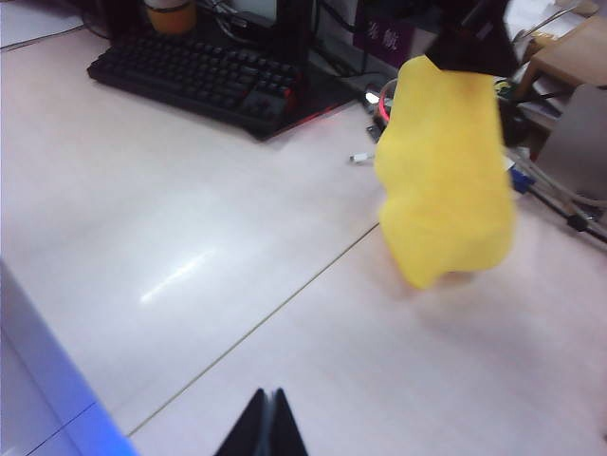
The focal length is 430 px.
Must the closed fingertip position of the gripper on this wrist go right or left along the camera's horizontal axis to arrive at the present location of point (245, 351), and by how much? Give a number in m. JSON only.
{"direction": "left", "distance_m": 0.059}

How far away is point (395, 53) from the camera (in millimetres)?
677

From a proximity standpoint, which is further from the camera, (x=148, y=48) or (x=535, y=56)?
(x=148, y=48)

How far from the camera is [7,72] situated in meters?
0.78

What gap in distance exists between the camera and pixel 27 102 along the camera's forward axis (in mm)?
723

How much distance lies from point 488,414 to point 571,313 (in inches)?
6.69

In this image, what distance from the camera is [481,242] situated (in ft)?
1.52

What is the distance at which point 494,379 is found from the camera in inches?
17.74

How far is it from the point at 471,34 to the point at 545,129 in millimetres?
443

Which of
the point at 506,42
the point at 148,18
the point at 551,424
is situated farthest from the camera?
the point at 148,18

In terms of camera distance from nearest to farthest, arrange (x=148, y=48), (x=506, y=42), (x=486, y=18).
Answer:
1. (x=486, y=18)
2. (x=506, y=42)
3. (x=148, y=48)

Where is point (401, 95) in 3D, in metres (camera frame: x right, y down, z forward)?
(0.098, -0.138, 0.457)

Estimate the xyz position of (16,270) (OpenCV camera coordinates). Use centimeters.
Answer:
(-34.7, 5.2, 51.4)

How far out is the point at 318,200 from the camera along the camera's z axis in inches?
23.77

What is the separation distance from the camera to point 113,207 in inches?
22.94

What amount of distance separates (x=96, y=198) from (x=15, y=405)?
93.0 cm

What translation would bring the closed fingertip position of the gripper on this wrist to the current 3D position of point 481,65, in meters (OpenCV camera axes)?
(0.133, -0.153, 0.216)

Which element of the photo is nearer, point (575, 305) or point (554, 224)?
point (575, 305)

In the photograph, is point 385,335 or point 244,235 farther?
point 244,235

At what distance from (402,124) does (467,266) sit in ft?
0.57

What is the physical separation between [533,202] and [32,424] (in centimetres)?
129.9

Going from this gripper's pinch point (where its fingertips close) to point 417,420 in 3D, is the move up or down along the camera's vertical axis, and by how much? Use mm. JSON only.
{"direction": "down", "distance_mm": 151}

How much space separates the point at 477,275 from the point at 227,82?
479 millimetres

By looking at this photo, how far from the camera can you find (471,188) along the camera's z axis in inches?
17.07

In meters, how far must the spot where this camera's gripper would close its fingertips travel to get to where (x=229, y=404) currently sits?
0.36

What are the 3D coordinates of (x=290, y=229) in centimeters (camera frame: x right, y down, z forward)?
(-2.4, 0.4, 56.9)

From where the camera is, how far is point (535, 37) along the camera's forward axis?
0.76 metres
